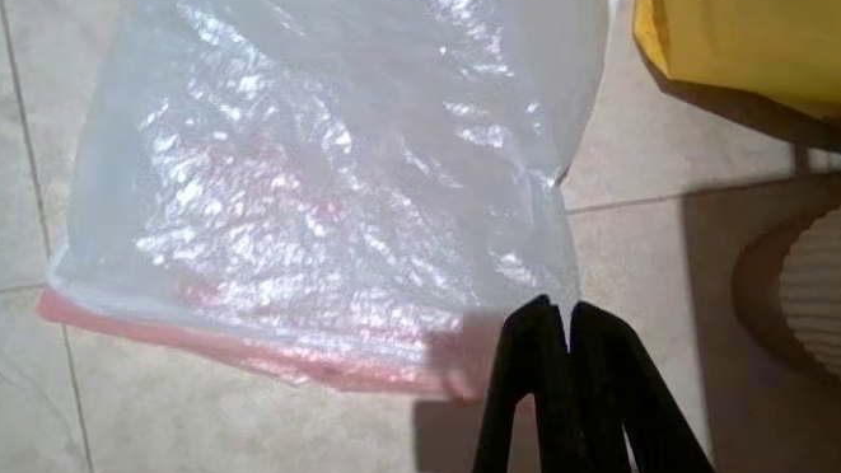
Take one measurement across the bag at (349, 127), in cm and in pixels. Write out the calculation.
Real size ≈ 32.9 cm
Endpoints: (94, 96), (572, 154)
Size in the image = √((572 - 94)² + (154 - 96)²) = 482 px
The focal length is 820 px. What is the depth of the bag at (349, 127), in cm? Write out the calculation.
Distance from the camera = focal length × real size / size in the image = 820 × 32.9 / 482 = 56.0 cm
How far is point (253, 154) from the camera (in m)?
0.560
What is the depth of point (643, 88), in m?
0.661
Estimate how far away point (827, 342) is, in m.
0.546
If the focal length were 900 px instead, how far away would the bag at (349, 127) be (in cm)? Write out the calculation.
Distance from the camera = focal length × real size / size in the image = 900 × 32.9 / 482 = 61.4 cm
